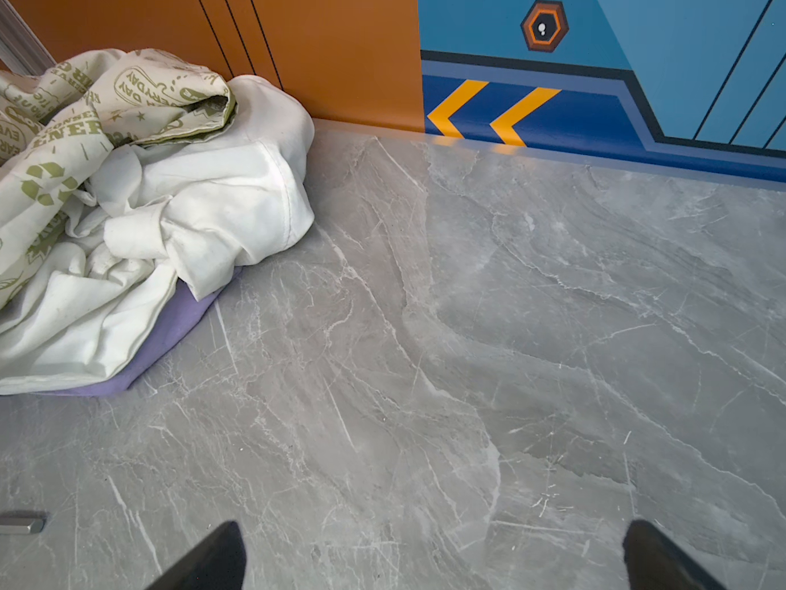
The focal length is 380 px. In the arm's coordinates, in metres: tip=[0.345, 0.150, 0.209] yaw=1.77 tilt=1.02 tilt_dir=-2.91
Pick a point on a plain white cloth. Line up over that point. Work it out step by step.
Plain white cloth: at (197, 209)
Going straight down, the gripper lands at: (448, 561)
Offset right in the picture ≈ -0.210 m
Offset up in the picture ≈ 0.250 m
Picture right, in the arm's axes = (cos(yaw), sin(yaw)) = (cos(1.77), sin(1.77)) = (-0.198, 0.980)
Picture up, in the arm's axes = (-sin(yaw), cos(yaw)) = (-0.980, -0.198)
Move = offset right × picture right + offset up × picture up = -0.210 × (-0.198, 0.980) + 0.250 × (-0.980, -0.198) = (-0.203, -0.255) m
Goal = tip + move = (0.345, 0.150) + (-0.203, -0.255) = (0.142, -0.105) m
Distance to move = √((-0.203)² + (-0.255)²) = 0.326 m
Lined up to begin with (within 0.02 m)? 0.326 ≥ 0.02, so no
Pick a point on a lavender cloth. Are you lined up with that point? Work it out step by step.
Lavender cloth: at (163, 333)
Going straight down, the gripper lands at: (448, 561)
Offset right in the picture ≈ -0.248 m
Offset up in the picture ≈ 0.167 m
Picture right, in the arm's axes = (cos(yaw), sin(yaw)) = (cos(1.77), sin(1.77)) = (-0.198, 0.980)
Picture up, in the arm's axes = (-sin(yaw), cos(yaw)) = (-0.980, -0.198)
Move = offset right × picture right + offset up × picture up = -0.248 × (-0.198, 0.980) + 0.167 × (-0.980, -0.198) = (-0.115, -0.276) m
Goal = tip + move = (0.345, 0.150) + (-0.115, -0.276) = (0.230, -0.126) m
Distance to move = √((-0.115)² + (-0.276)²) = 0.299 m
Lined up (within 0.02 m)? 0.299 ≥ 0.02, so no
